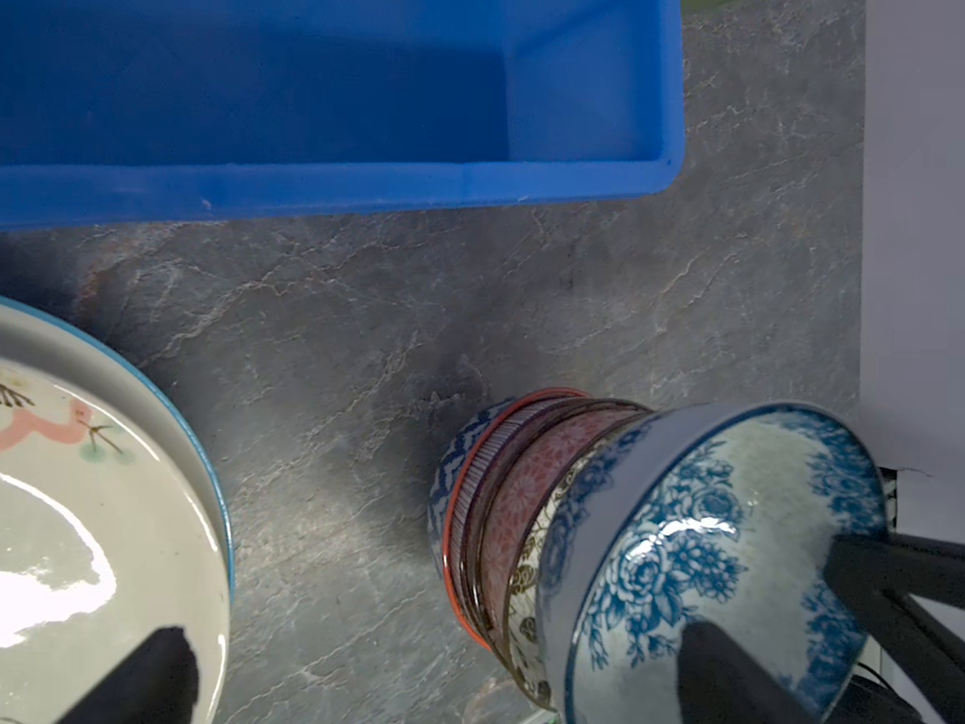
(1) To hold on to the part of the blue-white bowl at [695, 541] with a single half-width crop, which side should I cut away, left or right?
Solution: Left
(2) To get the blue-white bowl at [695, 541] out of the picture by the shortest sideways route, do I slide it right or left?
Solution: Right
